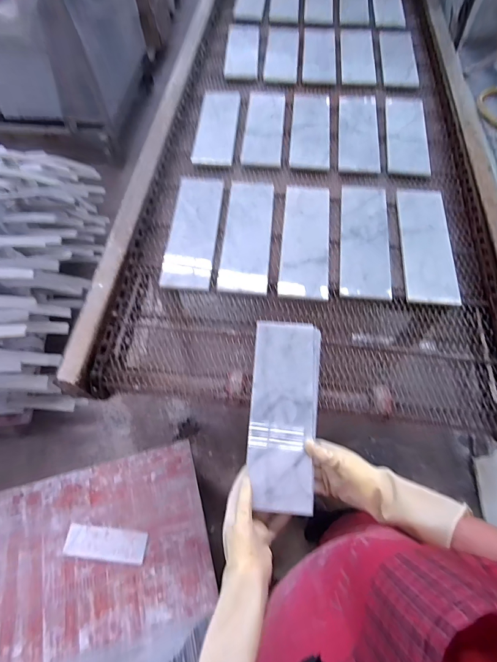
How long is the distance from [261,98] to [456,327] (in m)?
0.903

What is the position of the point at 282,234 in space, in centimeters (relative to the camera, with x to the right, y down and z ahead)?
(8.0, -22.6, 79.8)

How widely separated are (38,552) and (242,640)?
932mm

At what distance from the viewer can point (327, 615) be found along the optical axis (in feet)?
0.996

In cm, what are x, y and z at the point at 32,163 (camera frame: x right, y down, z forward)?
(-93.8, -72.8, 147.7)

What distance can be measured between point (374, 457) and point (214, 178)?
115.9 cm

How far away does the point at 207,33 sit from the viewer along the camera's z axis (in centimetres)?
131.0

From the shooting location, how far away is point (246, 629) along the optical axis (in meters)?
0.397

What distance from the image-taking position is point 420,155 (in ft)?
3.101

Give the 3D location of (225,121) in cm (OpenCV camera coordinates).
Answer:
(-6.8, -61.8, 100.5)

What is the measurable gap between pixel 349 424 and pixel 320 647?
1.145 metres

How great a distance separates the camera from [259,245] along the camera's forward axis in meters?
0.775

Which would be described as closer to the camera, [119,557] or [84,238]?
[119,557]

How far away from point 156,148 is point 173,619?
1.298m

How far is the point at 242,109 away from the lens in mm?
1040

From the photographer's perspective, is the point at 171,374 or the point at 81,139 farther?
the point at 81,139

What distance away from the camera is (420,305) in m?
0.721

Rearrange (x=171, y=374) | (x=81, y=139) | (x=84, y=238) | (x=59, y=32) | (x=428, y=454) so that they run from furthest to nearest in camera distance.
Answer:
1. (x=81, y=139)
2. (x=59, y=32)
3. (x=84, y=238)
4. (x=428, y=454)
5. (x=171, y=374)

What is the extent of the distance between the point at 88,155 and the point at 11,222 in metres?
1.048

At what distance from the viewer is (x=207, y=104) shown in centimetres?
104.7

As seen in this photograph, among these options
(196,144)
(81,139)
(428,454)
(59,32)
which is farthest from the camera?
(81,139)

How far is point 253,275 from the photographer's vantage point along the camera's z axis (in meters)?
0.742

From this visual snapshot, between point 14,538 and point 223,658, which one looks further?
point 14,538
